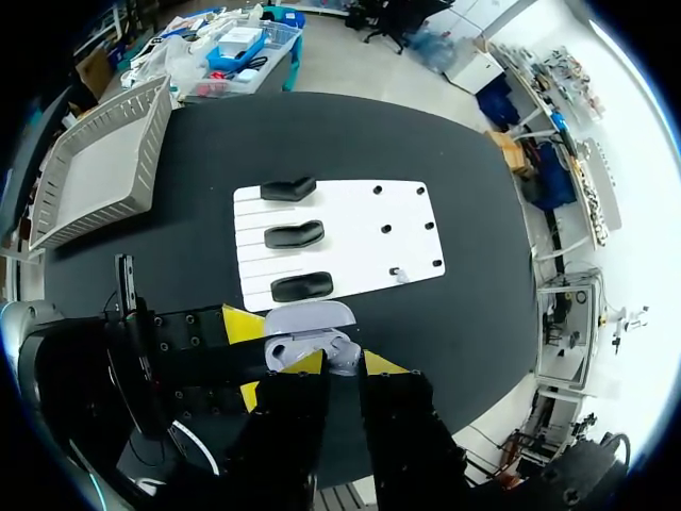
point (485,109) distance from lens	1750 millimetres
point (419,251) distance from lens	330 millimetres
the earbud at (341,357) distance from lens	107 millimetres
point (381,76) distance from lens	1402 millimetres
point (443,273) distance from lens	341 millimetres
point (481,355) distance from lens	366 millimetres
